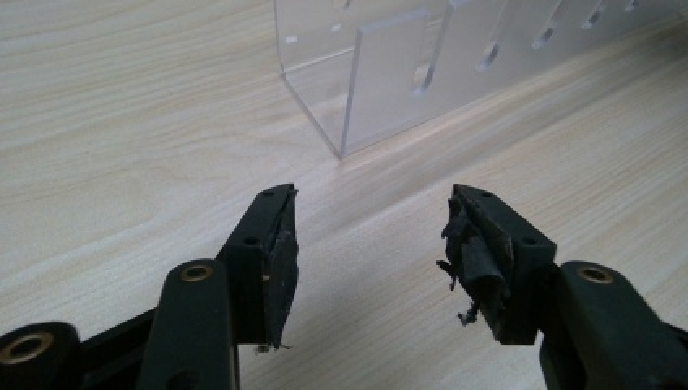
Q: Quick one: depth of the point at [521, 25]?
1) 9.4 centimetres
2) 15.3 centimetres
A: 2
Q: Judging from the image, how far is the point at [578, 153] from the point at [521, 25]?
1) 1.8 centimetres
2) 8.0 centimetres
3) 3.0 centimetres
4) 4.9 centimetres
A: 2
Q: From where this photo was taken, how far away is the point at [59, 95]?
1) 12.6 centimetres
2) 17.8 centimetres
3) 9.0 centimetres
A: 2
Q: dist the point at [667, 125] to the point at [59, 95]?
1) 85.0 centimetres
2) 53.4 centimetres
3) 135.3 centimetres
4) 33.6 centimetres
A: 4
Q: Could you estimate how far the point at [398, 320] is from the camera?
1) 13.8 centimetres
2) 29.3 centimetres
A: 1
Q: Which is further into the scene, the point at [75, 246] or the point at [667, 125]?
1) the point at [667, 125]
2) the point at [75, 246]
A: 1
